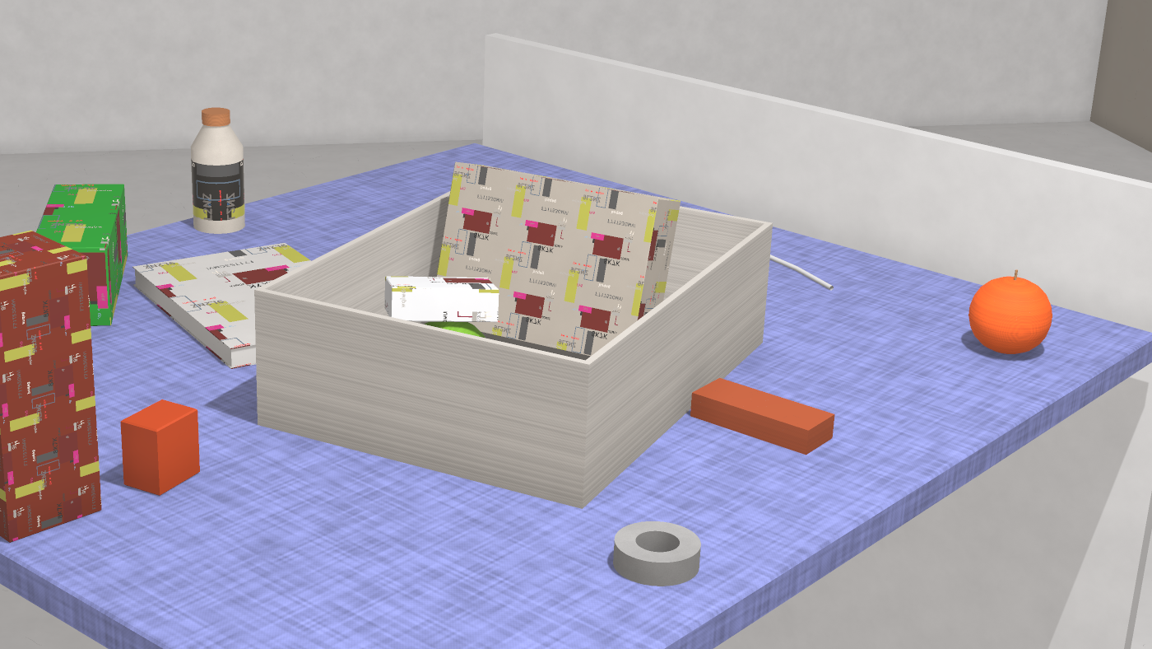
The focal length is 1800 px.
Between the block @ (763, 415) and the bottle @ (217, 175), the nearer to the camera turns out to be the block.
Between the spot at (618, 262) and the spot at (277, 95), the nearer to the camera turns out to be the spot at (618, 262).
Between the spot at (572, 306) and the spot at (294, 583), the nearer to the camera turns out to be the spot at (294, 583).
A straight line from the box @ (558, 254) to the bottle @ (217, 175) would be 0.48 m long.
